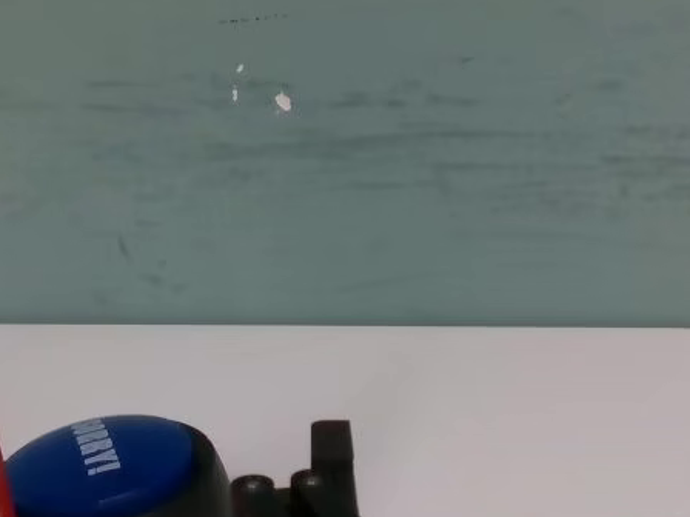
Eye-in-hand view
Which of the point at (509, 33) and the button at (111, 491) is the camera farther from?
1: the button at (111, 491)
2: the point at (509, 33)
2: the point at (509, 33)
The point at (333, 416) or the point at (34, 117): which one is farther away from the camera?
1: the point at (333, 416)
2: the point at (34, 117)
2: the point at (34, 117)
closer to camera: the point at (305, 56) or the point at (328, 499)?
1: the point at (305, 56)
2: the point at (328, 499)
2: the point at (328, 499)
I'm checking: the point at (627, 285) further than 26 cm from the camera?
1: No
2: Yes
2: Yes
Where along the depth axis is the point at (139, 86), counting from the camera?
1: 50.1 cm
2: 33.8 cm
1: 50.1 cm
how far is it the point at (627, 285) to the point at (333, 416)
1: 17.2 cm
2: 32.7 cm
1: 17.2 cm
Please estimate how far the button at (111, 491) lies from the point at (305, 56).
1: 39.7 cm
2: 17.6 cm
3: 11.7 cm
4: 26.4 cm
4: 26.4 cm
